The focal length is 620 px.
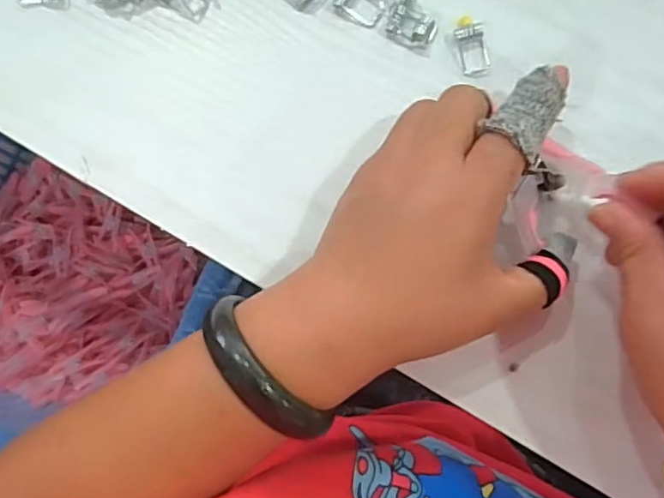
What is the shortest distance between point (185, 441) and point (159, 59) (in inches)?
7.42

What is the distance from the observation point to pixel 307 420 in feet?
0.827

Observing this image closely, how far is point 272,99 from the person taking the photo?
309mm

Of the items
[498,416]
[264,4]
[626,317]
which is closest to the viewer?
[626,317]

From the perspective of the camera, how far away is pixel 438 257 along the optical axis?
236 mm

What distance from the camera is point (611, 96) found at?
0.978 ft

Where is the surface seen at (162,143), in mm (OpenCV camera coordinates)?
(-84, -52, 310)

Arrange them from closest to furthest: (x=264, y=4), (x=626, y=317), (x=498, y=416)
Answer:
(x=626, y=317) < (x=498, y=416) < (x=264, y=4)

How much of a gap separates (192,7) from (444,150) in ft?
0.511

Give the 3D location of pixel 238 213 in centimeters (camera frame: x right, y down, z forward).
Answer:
(-4.6, -1.7, 30.3)

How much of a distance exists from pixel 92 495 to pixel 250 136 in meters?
0.175

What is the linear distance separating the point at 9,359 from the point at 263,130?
0.779 m

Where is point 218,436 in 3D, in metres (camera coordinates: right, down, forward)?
(-0.045, 0.074, 0.239)

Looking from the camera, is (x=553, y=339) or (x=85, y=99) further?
(x=85, y=99)

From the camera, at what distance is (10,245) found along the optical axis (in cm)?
96.1

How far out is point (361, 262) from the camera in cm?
24.2

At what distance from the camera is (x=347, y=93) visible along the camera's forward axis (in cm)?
30.7

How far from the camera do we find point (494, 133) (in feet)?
0.811

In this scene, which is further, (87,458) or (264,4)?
(264,4)

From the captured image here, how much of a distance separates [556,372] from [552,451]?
3.7cm

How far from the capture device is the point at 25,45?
320mm

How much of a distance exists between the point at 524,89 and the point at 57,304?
855mm

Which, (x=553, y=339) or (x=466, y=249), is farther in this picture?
(x=553, y=339)
